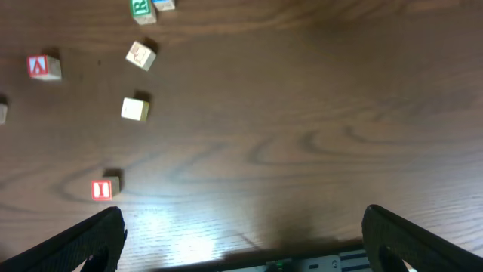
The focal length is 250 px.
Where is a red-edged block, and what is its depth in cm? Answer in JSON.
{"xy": [101, 186], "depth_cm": 38.1}
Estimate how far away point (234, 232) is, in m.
0.42
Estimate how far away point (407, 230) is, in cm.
7.0
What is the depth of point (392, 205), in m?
0.43
